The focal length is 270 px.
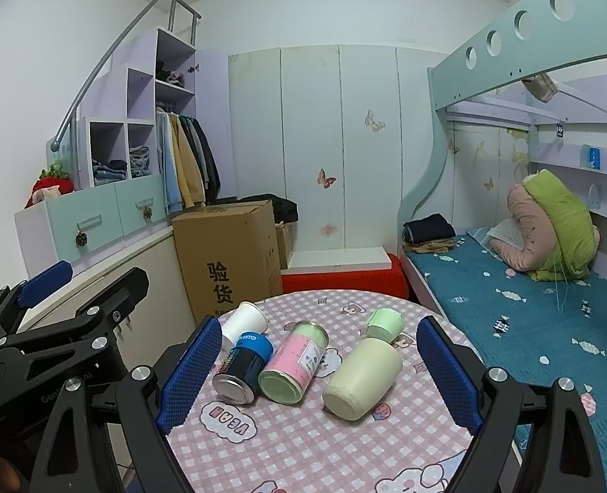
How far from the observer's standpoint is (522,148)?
1470 millimetres

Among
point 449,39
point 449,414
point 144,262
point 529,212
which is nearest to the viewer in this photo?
point 449,414

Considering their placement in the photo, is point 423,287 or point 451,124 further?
point 451,124

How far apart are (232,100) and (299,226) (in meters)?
1.005

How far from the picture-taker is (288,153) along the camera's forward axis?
5.619 ft

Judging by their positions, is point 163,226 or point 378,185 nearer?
point 163,226

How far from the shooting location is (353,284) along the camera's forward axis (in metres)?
1.516

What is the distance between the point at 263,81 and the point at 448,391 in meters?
1.916

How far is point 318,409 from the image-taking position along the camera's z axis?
331 millimetres

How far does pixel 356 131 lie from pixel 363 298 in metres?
1.351

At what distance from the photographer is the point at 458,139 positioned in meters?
1.542

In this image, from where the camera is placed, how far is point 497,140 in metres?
1.490

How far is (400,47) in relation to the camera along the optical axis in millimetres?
1402

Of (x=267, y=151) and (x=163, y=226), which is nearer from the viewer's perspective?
(x=163, y=226)

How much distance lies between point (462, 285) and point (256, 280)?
979mm

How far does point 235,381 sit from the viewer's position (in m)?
0.326

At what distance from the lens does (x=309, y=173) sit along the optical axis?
174.5cm

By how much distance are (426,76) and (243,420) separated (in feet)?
6.629

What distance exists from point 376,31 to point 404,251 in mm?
1553

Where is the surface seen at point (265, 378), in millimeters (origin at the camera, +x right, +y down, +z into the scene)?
(-53, 179, 337)

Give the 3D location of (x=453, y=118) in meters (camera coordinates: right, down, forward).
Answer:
(1.003, -0.871, 1.484)

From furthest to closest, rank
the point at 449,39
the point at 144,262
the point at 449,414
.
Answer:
the point at 449,39
the point at 144,262
the point at 449,414

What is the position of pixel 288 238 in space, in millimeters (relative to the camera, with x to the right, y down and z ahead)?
(-95, -52, 1737)
